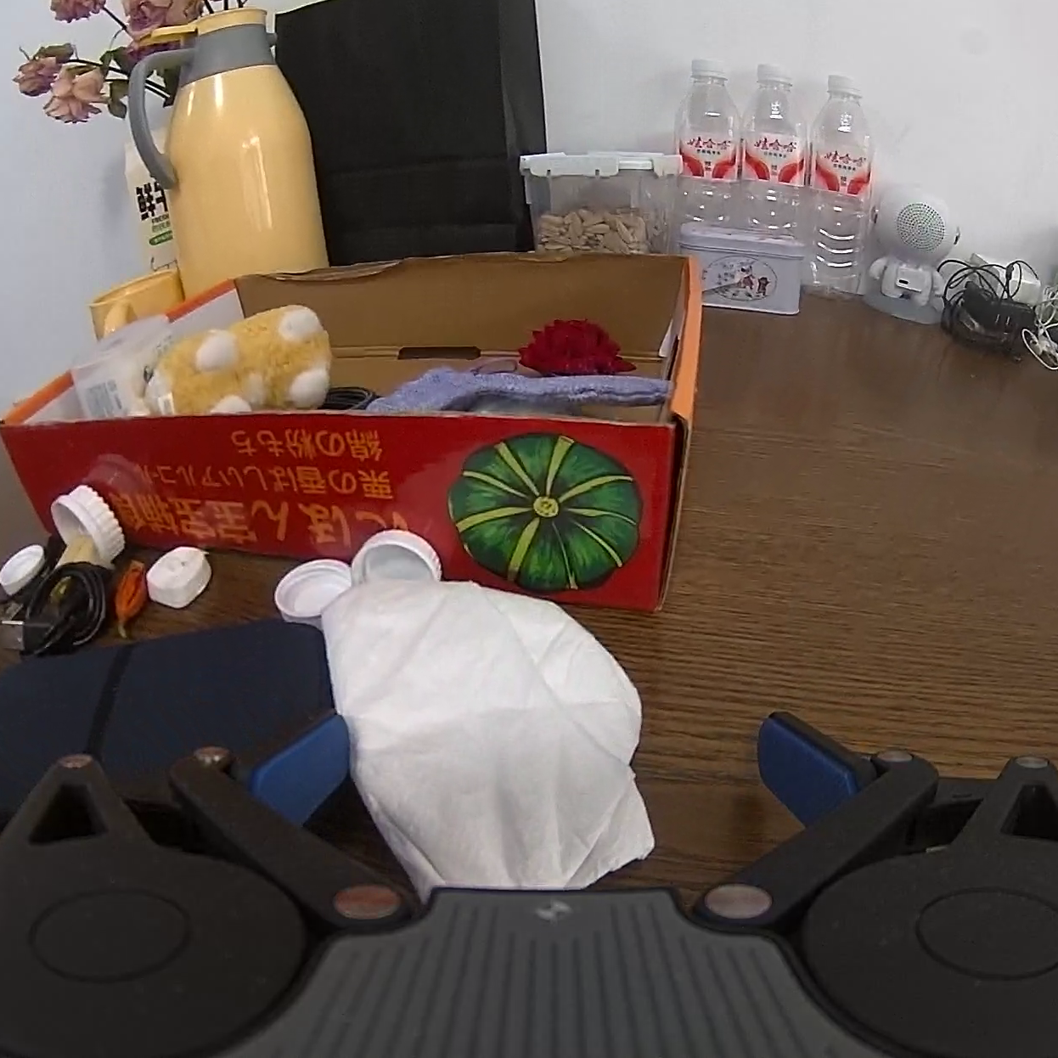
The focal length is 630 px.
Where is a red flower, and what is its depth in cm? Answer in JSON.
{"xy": [576, 350], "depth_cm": 32.7}
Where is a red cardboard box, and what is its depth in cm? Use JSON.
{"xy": [351, 498], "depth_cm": 20.1}
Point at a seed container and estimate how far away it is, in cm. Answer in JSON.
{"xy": [597, 201], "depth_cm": 45.5}
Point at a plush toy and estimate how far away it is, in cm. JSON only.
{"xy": [239, 362], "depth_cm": 25.8}
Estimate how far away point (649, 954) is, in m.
0.049
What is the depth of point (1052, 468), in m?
0.288
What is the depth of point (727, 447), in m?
0.299
